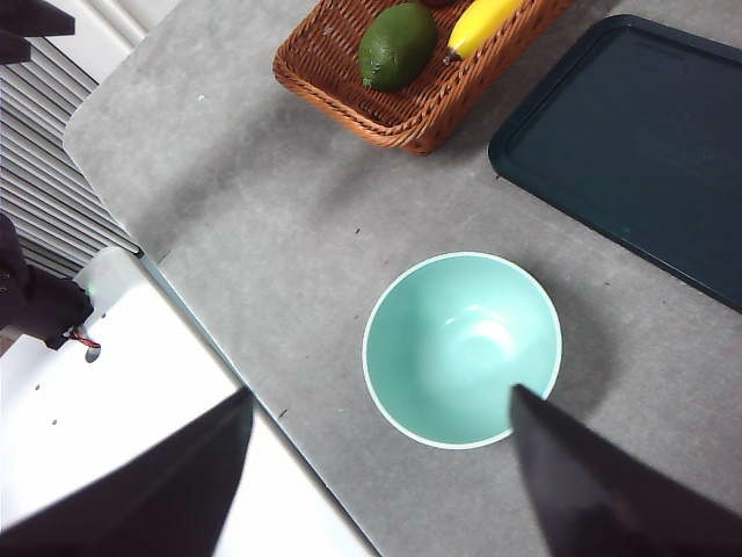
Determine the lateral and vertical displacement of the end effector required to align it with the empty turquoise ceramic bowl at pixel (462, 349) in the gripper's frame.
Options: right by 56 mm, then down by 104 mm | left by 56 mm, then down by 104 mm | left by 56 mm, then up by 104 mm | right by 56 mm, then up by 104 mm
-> right by 56 mm, then down by 104 mm
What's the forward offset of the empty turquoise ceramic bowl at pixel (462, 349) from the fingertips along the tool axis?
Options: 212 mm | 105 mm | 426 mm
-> 212 mm
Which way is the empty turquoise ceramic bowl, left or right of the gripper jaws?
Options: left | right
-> right
